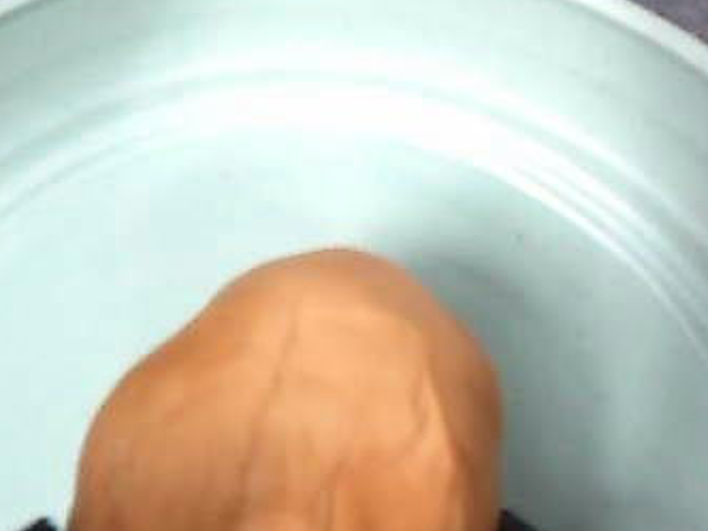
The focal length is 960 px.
What's the camera-distance offset of the point at (x=363, y=218) beyond the point at (x=438, y=397)? Reply in plain English.
Roughly 2.4 in.

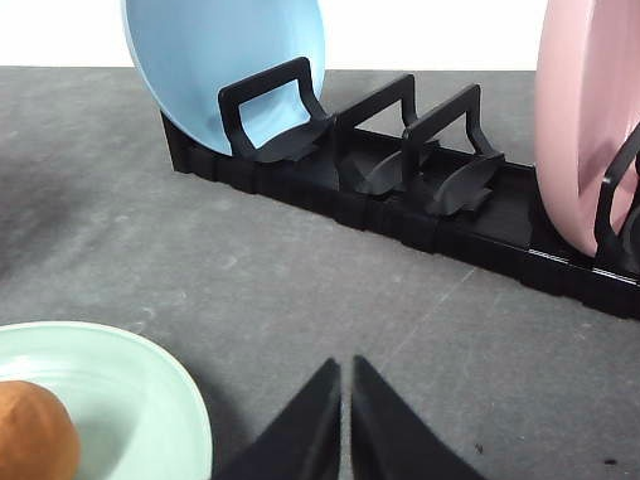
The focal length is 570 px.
What's the camera-distance offset of the point at (x=435, y=8) beyond the point at (x=87, y=460)? Reply in plain English.
Roughly 16.2 in.

